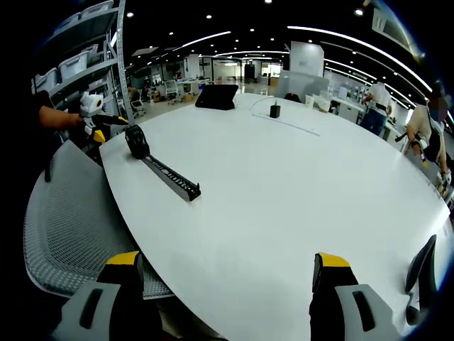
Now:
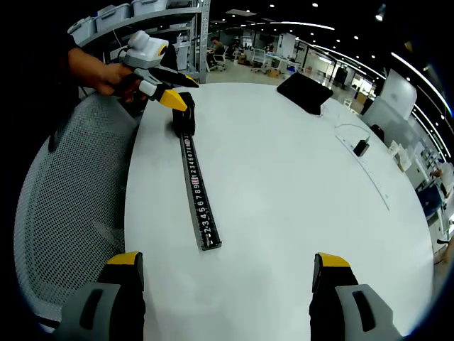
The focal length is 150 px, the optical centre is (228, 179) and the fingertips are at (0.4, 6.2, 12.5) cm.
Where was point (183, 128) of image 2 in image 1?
[140, 152]
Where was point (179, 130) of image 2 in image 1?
[137, 155]
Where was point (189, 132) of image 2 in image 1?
[146, 152]
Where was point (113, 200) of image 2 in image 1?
[109, 211]
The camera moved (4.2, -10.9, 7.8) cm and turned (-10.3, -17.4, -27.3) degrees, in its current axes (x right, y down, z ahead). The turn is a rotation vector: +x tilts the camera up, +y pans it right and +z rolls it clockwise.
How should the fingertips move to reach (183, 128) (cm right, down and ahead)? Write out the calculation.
Same point in image 1: (140, 152)
Lens distortion: too large to triangulate
Estimated depth ≈ 28.9 cm
Right of the camera ≈ -9.4 cm
Down from the camera ≈ -10.6 cm
Offset = (right, down, depth) - fingertips = (-9.4, -10.6, 28.9) - (0.4, 6.2, 12.5) = (-9.8, -16.8, 16.4) cm
Would closing now pinch that exact spot? no
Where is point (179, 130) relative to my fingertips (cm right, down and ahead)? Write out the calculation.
Same point in image 1: (137, 155)
Lens distortion: too large to triangulate
Estimated depth ≈ 29.6 cm
Right of the camera ≈ -10.6 cm
Down from the camera ≈ -10.6 cm
Offset = (right, down, depth) - fingertips = (-10.6, -10.6, 29.6) - (0.4, 6.2, 12.5) = (-11.0, -16.8, 17.1) cm
Would closing now pinch that exact spot? no
